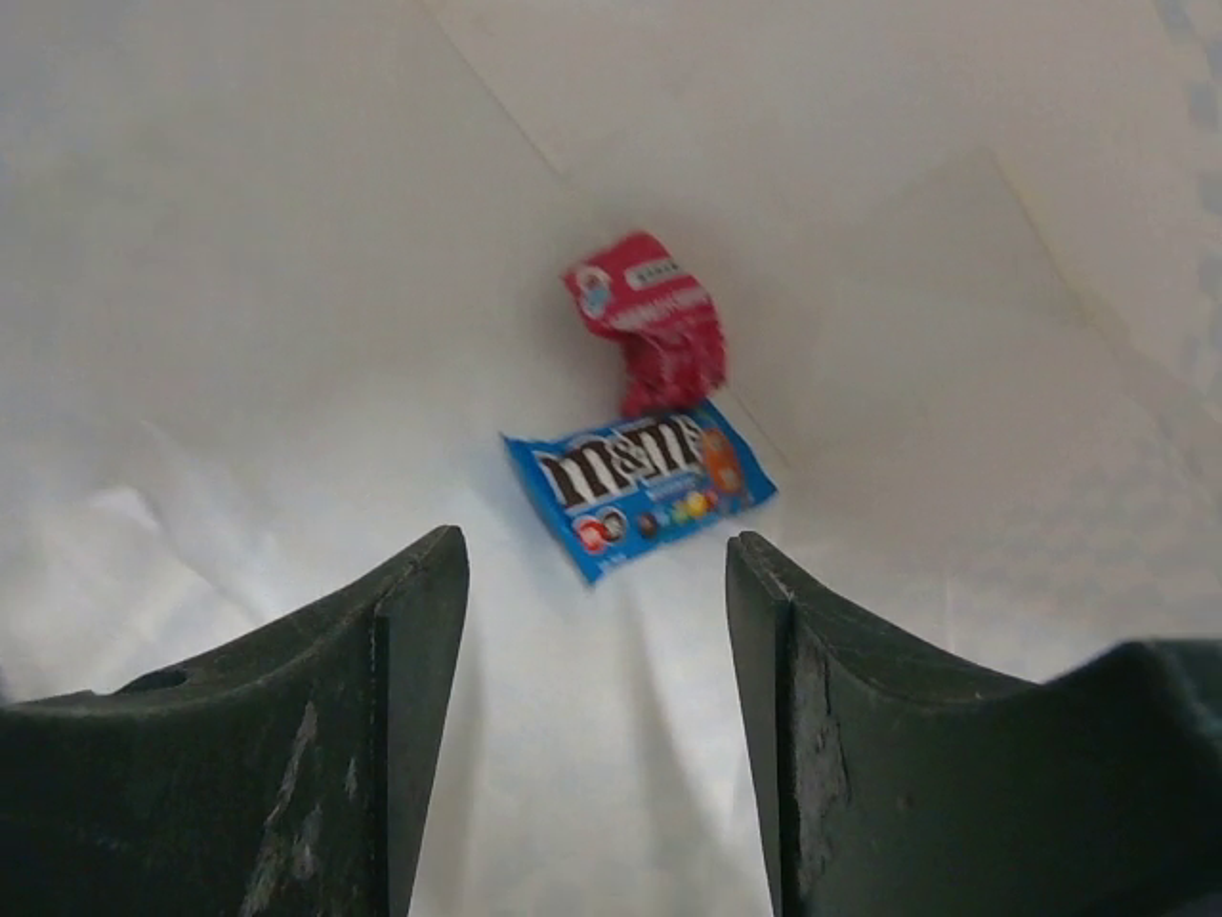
Query: depth of the blue packet at (625, 488)
I need it in metres. Leave out the unit.
Result: 0.319
Query: How about the red packet at (638, 300), does it exceed 0.02 m across?
Result: Yes.
Query: What does the red packet at (638, 300) measure lengthwise? I need it in metres. Leave out the unit.
Result: 0.080
Query: the depth at the red packet at (638, 300)? I need it in metres. Leave out the unit.
Result: 0.313
